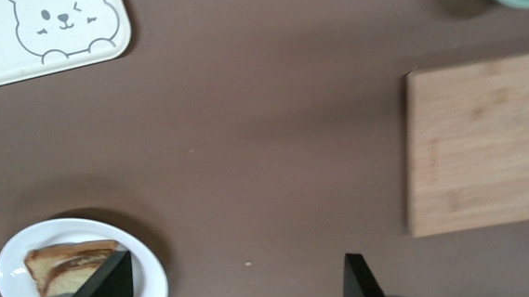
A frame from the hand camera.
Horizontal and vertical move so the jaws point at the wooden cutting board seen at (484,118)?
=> 11.3 inches right, then 1.7 inches up
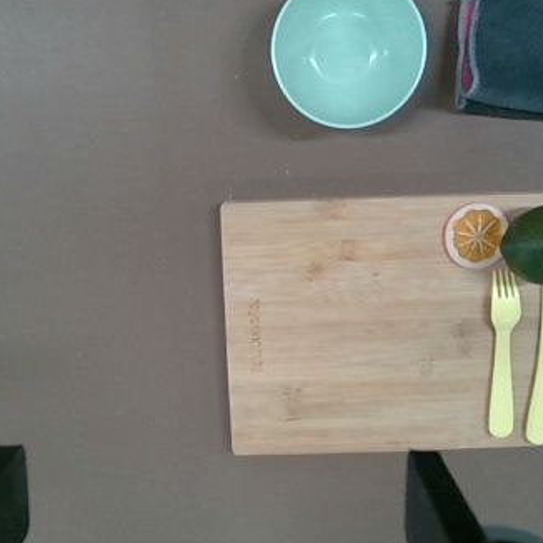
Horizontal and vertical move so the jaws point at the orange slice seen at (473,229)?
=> 7.7 inches right, then 0.6 inches up
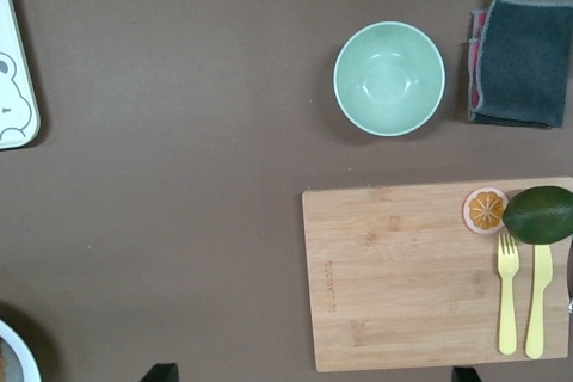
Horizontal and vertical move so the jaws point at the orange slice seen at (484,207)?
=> 6.9 inches right, then 0.7 inches up
